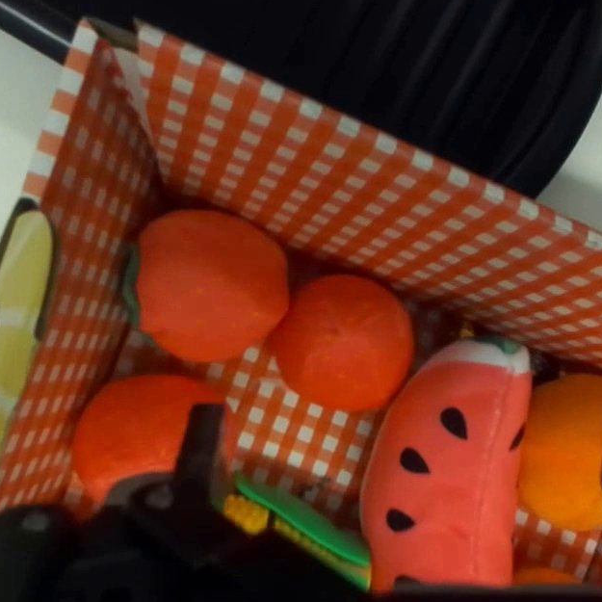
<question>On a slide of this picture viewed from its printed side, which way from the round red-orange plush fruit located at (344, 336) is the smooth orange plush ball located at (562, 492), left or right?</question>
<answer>right</answer>
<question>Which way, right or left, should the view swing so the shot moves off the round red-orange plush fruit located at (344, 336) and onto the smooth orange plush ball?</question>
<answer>right</answer>
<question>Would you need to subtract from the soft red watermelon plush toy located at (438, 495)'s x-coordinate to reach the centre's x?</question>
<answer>yes</answer>
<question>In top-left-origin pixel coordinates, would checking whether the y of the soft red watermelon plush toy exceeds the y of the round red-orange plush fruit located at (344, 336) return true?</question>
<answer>yes</answer>
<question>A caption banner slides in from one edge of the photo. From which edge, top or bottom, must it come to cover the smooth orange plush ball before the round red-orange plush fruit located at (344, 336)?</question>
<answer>bottom</answer>
